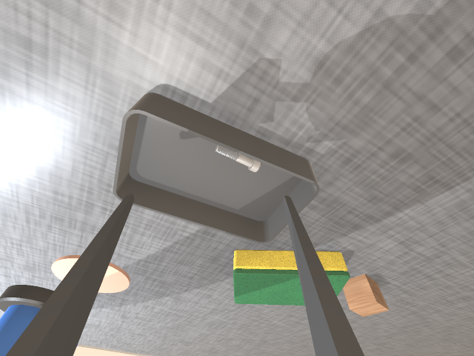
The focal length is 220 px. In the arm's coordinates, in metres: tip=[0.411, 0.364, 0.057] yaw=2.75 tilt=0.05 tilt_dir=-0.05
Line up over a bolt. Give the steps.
Bolt: pixel (239, 158)
Spot straight below the gripper: (217, 149)
Gap right in the picture ≈ 0.016 m
Gap up in the picture ≈ -0.001 m
Picture right, in the arm's axes = (cos(yaw), sin(yaw)) = (cos(2.75), sin(2.75)) = (-0.924, 0.382)
Picture up, in the arm's axes = (-sin(yaw), cos(yaw)) = (-0.382, -0.924)
Move = gap right · picture right + gap up · picture up = 0.016 · (-0.924, 0.382) + (-0.001) · (-0.382, -0.924) = (-0.014, 0.007) m
Target = tip + move = (0.411, 0.364) + (-0.014, 0.007) = (0.397, 0.371) m
Distance to move = √((-0.014)² + 0.007²) = 0.016 m
Lined up already (within 0.02 m)? 0.016 < 0.02, so yes
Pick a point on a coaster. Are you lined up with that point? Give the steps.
Coaster: pixel (111, 279)
Spot straight below the gripper: (217, 149)
Gap right in the picture ≈ -0.143 m
Gap up in the picture ≈ -0.204 m
Picture right, in the arm's axes = (cos(yaw), sin(yaw)) = (cos(2.75), sin(2.75)) = (-0.924, 0.382)
Picture up, in the arm's axes = (-sin(yaw), cos(yaw)) = (-0.382, -0.924)
Move = gap right · picture right + gap up · picture up = -0.143 · (-0.924, 0.382) + (-0.204) · (-0.382, -0.924) = (0.210, 0.134) m
Target = tip + move = (0.411, 0.364) + (0.210, 0.134) = (0.621, 0.498) m
Distance to move = √(0.210² + 0.134²) = 0.249 m
Lined up (within 0.02 m)? 0.249 ≥ 0.02, so no
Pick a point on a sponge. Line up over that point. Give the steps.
Sponge: pixel (279, 276)
Spot straight below the gripper: (217, 149)
Gap right in the picture ≈ 0.060 m
Gap up in the picture ≈ -0.127 m
Picture right, in the arm's axes = (cos(yaw), sin(yaw)) = (cos(2.75), sin(2.75)) = (-0.924, 0.382)
Picture up, in the arm's axes = (-sin(yaw), cos(yaw)) = (-0.382, -0.924)
Move = gap right · picture right + gap up · picture up = 0.060 · (-0.924, 0.382) + (-0.127) · (-0.382, -0.924) = (-0.007, 0.140) m
Target = tip + move = (0.411, 0.364) + (-0.007, 0.140) = (0.404, 0.504) m
Distance to move = √((-0.007)² + 0.140²) = 0.140 m
Lined up already (within 0.02 m)? 0.140 ≥ 0.02, so no
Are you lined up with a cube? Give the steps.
Cube: pixel (364, 296)
Spot straight below the gripper: (217, 149)
Gap right in the picture ≈ 0.166 m
Gap up in the picture ≈ -0.176 m
Picture right, in the arm's axes = (cos(yaw), sin(yaw)) = (cos(2.75), sin(2.75)) = (-0.924, 0.382)
Picture up, in the arm's axes = (-sin(yaw), cos(yaw)) = (-0.382, -0.924)
Move = gap right · picture right + gap up · picture up = 0.166 · (-0.924, 0.382) + (-0.176) · (-0.382, -0.924) = (-0.086, 0.226) m
Target = tip + move = (0.411, 0.364) + (-0.086, 0.226) = (0.325, 0.590) m
Distance to move = √((-0.086)² + 0.226²) = 0.242 m
Lined up (within 0.02 m)? 0.242 ≥ 0.02, so no
